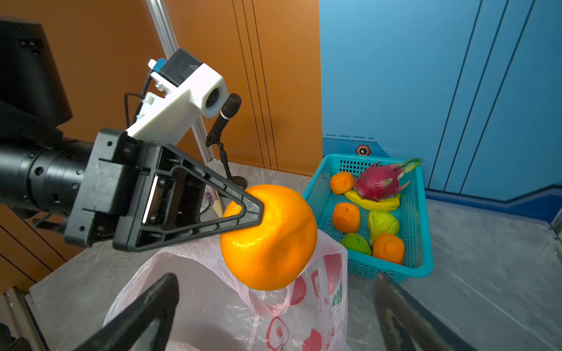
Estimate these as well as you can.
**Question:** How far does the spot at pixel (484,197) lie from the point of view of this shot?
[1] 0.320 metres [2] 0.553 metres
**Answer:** 2

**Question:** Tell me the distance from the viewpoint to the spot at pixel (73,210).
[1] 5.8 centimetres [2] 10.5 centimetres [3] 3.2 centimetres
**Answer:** 2

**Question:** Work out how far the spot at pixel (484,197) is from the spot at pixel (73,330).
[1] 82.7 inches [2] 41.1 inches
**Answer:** 2

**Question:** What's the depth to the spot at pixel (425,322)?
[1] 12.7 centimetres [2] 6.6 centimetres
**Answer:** 2

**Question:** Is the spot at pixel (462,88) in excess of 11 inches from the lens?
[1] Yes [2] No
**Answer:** 1

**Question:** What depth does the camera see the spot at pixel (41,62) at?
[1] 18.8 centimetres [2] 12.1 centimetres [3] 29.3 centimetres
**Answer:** 2

